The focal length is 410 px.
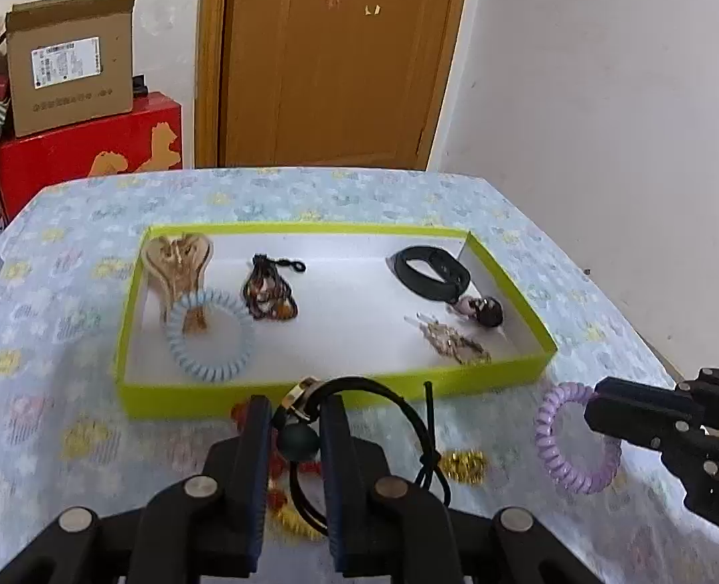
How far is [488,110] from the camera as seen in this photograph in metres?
1.346

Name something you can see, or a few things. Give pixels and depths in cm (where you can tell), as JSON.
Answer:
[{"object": "black cord necklace", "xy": [367, 409]}, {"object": "worktop", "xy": [32, 376], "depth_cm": 19.1}]

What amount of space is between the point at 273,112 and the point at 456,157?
0.811 m

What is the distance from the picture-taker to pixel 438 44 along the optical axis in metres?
1.223

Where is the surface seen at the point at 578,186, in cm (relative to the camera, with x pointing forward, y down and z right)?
(115.2, -33.0, 70.9)

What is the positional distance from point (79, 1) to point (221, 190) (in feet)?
1.641

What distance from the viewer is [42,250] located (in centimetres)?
28.2

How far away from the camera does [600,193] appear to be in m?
1.095

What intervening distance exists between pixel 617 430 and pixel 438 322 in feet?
0.570

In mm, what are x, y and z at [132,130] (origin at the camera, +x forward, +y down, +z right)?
(672, -323, -432)

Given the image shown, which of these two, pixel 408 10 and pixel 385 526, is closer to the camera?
pixel 385 526

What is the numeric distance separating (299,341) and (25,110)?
0.694 meters

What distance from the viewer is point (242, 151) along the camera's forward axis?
101.9cm

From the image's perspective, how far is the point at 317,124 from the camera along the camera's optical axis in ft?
3.682

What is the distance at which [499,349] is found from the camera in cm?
30.2

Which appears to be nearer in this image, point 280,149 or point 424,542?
point 424,542

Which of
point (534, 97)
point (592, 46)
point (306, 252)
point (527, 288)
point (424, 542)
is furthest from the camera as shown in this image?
point (534, 97)

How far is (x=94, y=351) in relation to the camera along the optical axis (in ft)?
0.721
